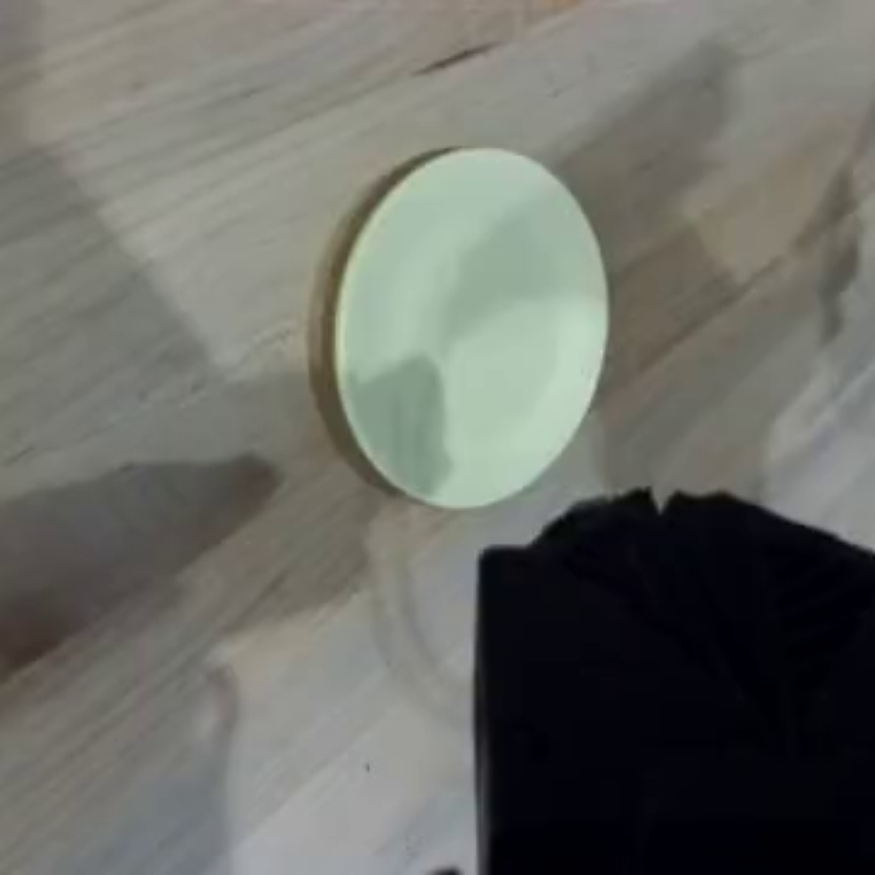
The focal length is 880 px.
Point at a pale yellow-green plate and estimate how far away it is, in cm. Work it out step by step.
Pixel: (472, 302)
Edge pixels: (470, 149), (470, 506)
Size in the image = 506 - 149 = 357 px
Real size ≈ 11.4 cm
Distance from the camera = focal length · real size / size in the image = 880 · 11.4 / 357 = 28.1 cm
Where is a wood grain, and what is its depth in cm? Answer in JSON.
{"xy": [78, 642], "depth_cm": 22.8}
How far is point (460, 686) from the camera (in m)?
0.322
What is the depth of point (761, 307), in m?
0.401
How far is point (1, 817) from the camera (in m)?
0.223
